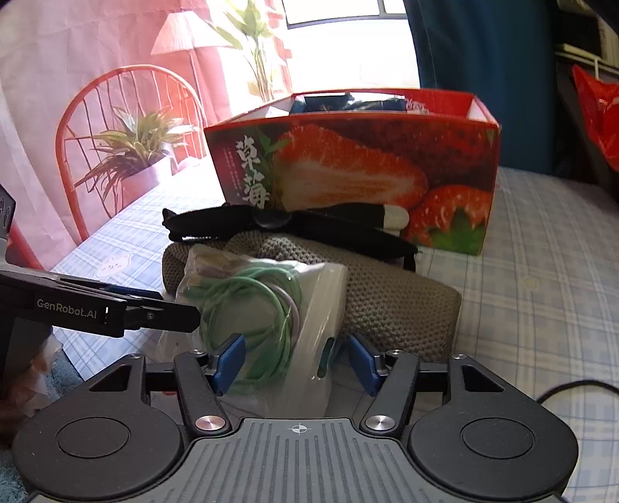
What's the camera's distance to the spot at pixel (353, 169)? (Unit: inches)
9.8
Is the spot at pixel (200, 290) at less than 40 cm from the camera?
yep
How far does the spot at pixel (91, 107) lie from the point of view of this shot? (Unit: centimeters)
40.4
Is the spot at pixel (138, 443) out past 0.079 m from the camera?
nope
